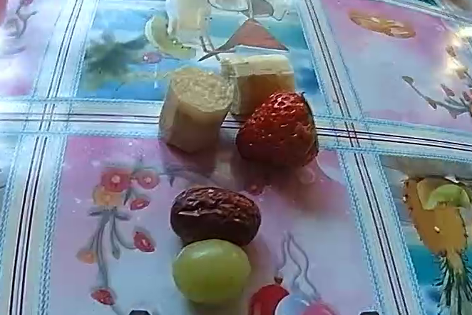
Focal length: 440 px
the green grape at (x=209, y=270) est. width: 1.0 in.
